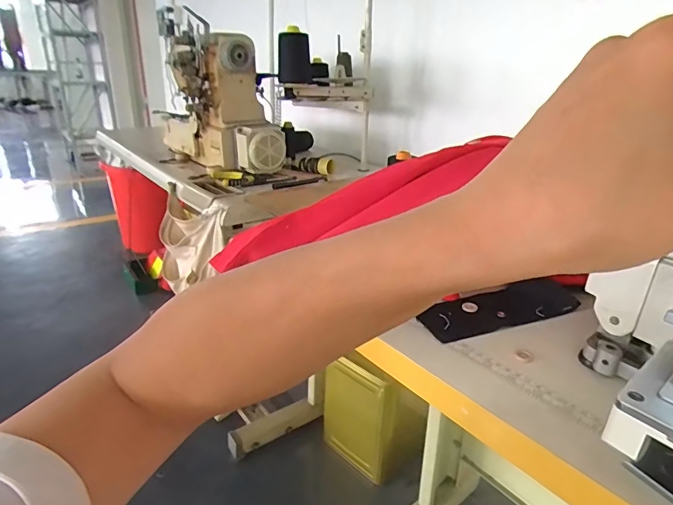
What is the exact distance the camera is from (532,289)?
532 millimetres

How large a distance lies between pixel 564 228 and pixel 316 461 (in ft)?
4.924

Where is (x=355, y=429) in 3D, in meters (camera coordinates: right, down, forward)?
(0.051, 0.467, 1.125)

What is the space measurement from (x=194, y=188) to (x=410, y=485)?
35.57 inches

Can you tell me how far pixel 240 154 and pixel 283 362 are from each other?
0.896 metres

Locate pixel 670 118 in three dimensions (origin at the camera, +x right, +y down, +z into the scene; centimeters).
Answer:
(9.7, -3.9, 12.4)

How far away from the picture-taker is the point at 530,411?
0.358 m

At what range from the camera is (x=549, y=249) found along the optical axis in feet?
0.447

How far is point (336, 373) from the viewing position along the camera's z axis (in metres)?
1.147

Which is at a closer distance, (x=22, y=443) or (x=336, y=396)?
(x=22, y=443)

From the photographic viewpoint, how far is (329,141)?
4.771 feet

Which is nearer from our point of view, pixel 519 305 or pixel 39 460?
pixel 39 460

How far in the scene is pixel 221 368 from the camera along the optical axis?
0.663ft

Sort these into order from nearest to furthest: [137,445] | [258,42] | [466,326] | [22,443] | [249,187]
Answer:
[22,443] → [137,445] → [466,326] → [249,187] → [258,42]

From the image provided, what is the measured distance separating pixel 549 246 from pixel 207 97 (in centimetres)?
98.9

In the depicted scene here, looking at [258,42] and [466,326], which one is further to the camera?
[258,42]

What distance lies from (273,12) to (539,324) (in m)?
1.494

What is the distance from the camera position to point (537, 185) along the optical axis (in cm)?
13.7

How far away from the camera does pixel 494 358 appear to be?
1.376ft

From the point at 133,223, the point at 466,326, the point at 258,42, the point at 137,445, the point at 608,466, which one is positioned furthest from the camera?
the point at 133,223

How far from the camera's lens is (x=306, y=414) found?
124.4 centimetres

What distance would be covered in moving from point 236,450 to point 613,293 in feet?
3.409

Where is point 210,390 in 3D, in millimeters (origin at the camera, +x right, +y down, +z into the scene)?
(-62, 68, 209)
